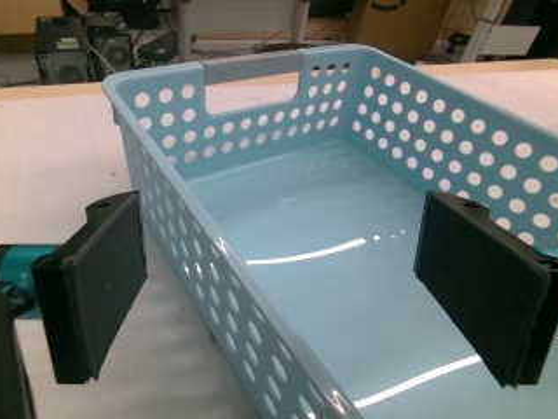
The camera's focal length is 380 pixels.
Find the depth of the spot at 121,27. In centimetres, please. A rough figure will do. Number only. 148
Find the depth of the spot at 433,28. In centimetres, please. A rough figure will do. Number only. 251
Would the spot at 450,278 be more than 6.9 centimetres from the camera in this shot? Yes
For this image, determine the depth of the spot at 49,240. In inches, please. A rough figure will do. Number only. 9
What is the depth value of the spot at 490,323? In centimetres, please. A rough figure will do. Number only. 8
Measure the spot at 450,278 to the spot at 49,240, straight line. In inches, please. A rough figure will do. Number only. 9
